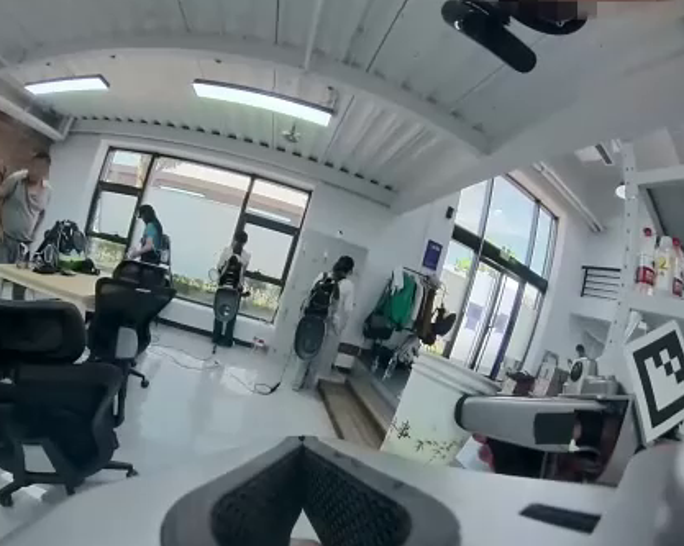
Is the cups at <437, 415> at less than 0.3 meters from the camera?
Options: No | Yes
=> Yes
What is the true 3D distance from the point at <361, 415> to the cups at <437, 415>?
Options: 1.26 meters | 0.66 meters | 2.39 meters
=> 2.39 meters
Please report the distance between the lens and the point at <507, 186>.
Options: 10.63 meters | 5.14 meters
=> 5.14 meters
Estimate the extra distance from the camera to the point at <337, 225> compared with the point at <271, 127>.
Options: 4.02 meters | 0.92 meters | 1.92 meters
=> 0.92 meters
